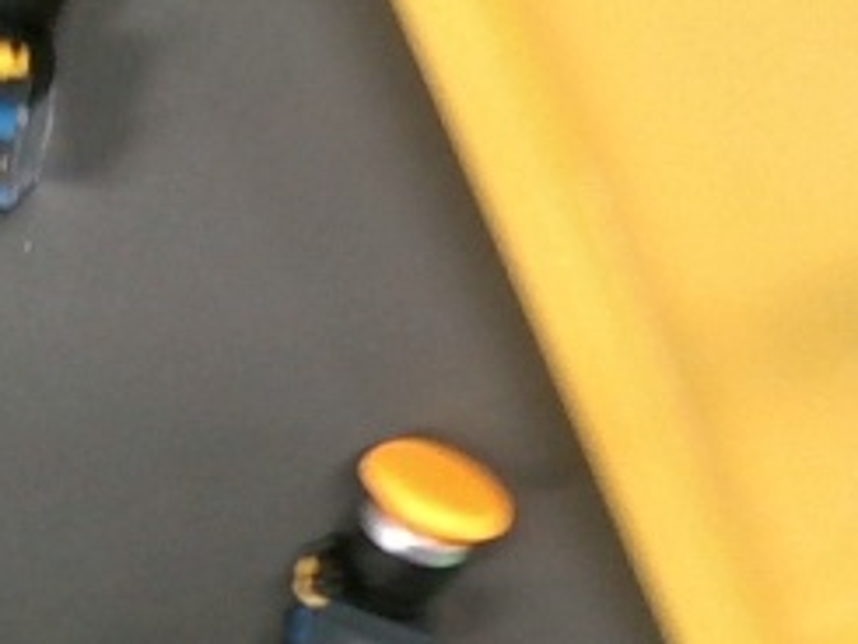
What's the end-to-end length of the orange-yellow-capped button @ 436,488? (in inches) 1.6in
